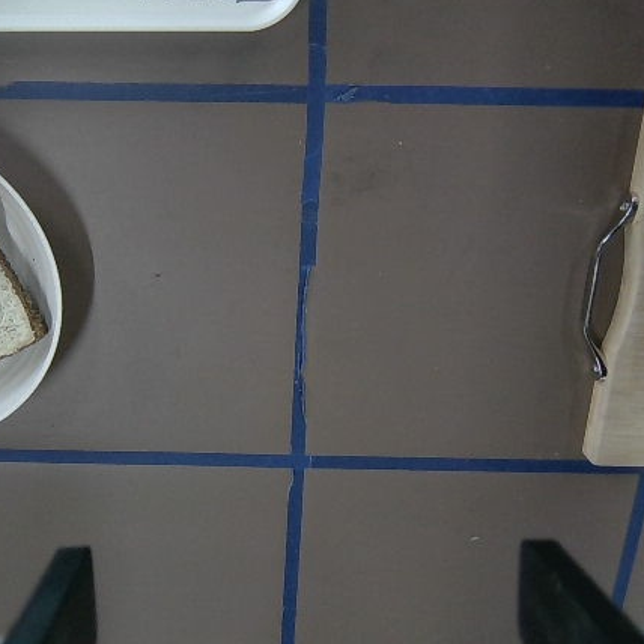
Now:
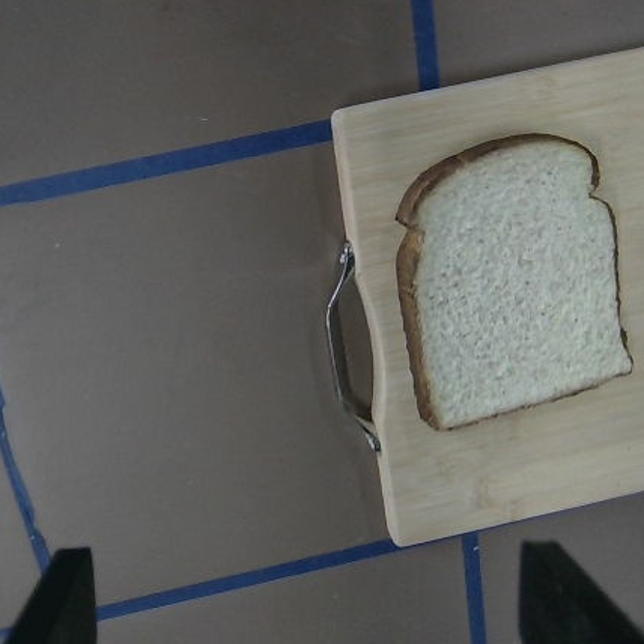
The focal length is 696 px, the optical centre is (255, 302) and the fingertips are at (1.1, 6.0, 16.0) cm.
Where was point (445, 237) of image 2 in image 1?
out of view
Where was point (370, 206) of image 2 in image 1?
out of view
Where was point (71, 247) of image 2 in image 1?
[410, 147]
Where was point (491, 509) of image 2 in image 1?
out of view
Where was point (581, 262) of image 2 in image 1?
out of view
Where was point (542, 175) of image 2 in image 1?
out of view
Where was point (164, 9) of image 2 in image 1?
out of view
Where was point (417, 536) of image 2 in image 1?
[611, 459]
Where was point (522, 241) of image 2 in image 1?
out of view
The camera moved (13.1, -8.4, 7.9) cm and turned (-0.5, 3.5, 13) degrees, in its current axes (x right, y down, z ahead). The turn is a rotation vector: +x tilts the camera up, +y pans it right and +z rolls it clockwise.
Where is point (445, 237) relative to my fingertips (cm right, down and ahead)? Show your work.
Same point in image 1: out of view, so can't triangulate
Estimated depth ~ 32.7 cm
Right of the camera = (x - centre x) * depth / focal length = (445 - 255) * 32.7 / 696 = 8.9 cm
Down from the camera = (y - centre y) * depth / focal length = (237 - 302) * 32.7 / 696 = -3.1 cm
From the fingertips = (right, down, depth) - fingertips = (8.9, -3.1, 32.7) - (1.1, 6.0, 16.0) = (7.8, -9.1, 16.7) cm
Would the fingertips close on that exact spot? no
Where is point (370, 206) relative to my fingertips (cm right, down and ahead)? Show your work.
Same point in image 1: out of view, so can't triangulate
Estimated depth ~ 32.9 cm
Right of the camera = (x - centre x) * depth / focal length = (370 - 255) * 32.9 / 696 = 5.4 cm
Down from the camera = (y - centre y) * depth / focal length = (206 - 302) * 32.9 / 696 = -4.5 cm
From the fingertips = (right, down, depth) - fingertips = (5.4, -4.5, 32.9) - (1.1, 6.0, 16.0) = (4.3, -10.5, 16.9) cm
Would the fingertips close on that exact spot? no
